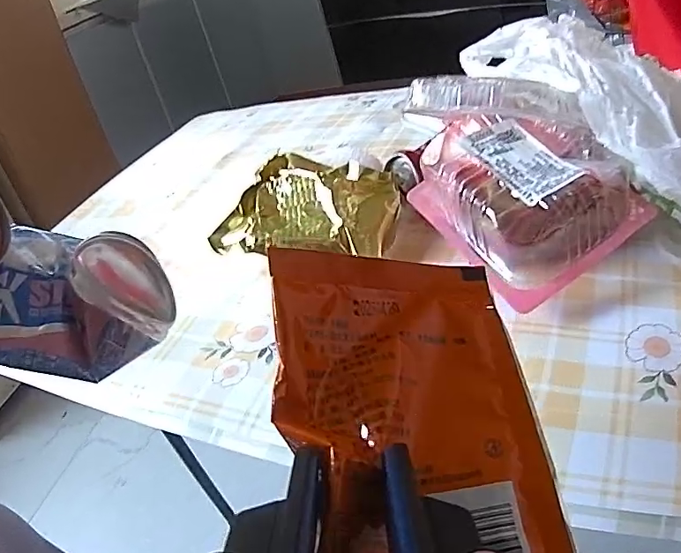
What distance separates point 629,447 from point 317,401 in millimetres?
194

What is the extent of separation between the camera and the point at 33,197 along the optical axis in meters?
1.233

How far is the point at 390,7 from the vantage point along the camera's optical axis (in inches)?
78.72

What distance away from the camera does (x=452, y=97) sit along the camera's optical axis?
0.345 m

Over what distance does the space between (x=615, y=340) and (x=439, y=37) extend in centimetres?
199.6

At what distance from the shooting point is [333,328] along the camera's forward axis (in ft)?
0.456

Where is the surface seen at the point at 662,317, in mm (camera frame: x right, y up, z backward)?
(201, -22, -298)

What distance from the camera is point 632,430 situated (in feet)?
0.801

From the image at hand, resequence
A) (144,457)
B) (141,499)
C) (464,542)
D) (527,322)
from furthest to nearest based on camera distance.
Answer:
(144,457), (141,499), (527,322), (464,542)

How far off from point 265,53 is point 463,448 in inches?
95.78

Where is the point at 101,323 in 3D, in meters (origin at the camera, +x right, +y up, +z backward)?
(-0.088, -0.016, -0.187)

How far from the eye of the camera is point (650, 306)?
30.9cm

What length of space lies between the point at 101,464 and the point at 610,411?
1.004 m

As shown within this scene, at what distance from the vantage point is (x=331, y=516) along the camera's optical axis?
0.366 ft

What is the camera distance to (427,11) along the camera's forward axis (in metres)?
1.960

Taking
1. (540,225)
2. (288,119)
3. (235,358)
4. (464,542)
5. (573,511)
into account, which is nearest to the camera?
(464,542)

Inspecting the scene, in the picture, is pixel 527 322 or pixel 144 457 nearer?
pixel 527 322

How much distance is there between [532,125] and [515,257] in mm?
106

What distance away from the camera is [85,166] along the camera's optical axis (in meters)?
1.369

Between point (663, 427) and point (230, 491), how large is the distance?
764 millimetres

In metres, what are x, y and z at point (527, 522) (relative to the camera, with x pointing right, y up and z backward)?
(0.045, -0.058, -0.115)

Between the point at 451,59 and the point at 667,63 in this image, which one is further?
the point at 451,59

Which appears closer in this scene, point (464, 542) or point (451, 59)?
point (464, 542)
